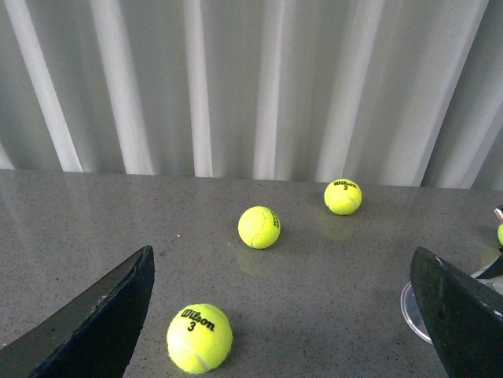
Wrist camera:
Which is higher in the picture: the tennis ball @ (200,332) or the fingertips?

the fingertips

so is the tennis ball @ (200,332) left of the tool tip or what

yes

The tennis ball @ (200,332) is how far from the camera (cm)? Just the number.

30.9

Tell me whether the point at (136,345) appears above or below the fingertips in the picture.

below

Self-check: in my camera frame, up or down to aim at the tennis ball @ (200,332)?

down

